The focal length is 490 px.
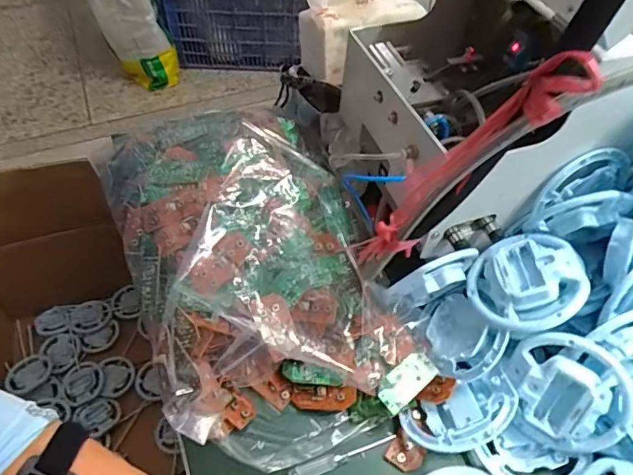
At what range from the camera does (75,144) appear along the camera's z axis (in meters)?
1.687

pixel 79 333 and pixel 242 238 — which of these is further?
pixel 79 333

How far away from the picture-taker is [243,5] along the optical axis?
5.866ft

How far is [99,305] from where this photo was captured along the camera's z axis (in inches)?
51.66

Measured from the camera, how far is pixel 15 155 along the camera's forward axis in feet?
5.547

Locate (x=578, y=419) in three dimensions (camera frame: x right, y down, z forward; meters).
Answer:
(0.215, 0.150, 0.402)

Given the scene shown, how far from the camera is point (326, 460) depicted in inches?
16.89

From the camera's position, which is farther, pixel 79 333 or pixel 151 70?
pixel 151 70

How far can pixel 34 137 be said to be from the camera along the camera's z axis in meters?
1.712

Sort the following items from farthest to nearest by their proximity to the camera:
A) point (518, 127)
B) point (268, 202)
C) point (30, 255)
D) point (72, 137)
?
point (72, 137) > point (30, 255) > point (268, 202) > point (518, 127)

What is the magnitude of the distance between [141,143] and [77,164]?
50.0 centimetres

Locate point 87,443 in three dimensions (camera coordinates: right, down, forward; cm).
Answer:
(-16.4, 14.7, 35.5)

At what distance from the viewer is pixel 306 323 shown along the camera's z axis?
0.458 m

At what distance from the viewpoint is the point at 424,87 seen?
46.2 centimetres

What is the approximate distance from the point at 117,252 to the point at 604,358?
1.137 m

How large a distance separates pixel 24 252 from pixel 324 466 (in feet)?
3.265

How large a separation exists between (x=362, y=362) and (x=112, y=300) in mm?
1074

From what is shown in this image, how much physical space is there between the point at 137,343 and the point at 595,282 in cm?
109.6

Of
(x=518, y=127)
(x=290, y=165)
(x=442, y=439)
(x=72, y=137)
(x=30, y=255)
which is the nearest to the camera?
(x=518, y=127)

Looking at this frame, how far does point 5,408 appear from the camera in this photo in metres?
0.337

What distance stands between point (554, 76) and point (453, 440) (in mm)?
312

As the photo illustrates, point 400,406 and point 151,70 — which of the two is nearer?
point 400,406

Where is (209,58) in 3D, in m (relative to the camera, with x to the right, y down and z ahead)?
(-0.415, -0.692, 1.868)
